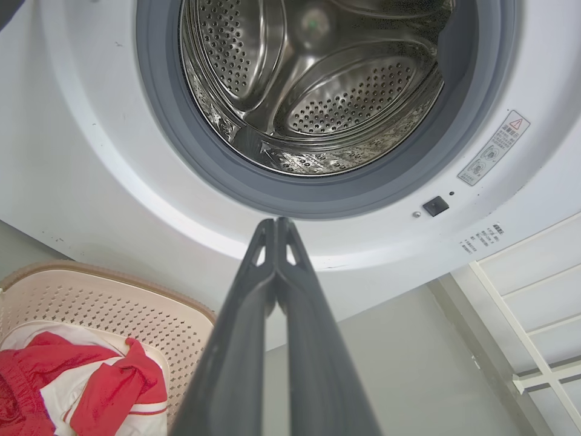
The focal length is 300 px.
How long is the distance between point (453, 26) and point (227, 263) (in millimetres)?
379

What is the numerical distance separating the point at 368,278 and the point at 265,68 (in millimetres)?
485

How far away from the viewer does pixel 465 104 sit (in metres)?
0.275

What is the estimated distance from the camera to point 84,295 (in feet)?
1.292

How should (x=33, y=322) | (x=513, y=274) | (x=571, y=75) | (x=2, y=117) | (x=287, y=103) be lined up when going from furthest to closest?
(x=513, y=274), (x=287, y=103), (x=33, y=322), (x=2, y=117), (x=571, y=75)

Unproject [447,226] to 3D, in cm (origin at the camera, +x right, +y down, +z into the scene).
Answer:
(19.0, 1.1, 36.3)

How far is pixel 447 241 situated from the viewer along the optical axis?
364 millimetres

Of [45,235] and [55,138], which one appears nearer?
[55,138]

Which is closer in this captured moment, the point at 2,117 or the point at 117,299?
the point at 2,117

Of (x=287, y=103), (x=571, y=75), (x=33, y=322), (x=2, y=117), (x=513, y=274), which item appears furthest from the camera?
(x=513, y=274)

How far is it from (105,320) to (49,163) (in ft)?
0.798

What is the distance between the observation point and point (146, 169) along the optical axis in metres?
0.356

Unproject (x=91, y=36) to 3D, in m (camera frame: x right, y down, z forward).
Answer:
(-0.189, -0.172, 0.264)

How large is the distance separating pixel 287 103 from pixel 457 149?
17.89 inches

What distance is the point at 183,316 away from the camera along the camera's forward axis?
44.8 cm

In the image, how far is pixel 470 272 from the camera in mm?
1813

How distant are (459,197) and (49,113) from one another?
0.462 meters

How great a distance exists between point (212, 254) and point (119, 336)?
21.9cm

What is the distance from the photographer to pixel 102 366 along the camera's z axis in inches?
13.94

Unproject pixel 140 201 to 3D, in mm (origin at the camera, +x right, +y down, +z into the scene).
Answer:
(-187, -21, 366)

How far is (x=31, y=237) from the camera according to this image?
0.437m

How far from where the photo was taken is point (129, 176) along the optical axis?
354mm

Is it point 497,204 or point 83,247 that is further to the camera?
point 83,247
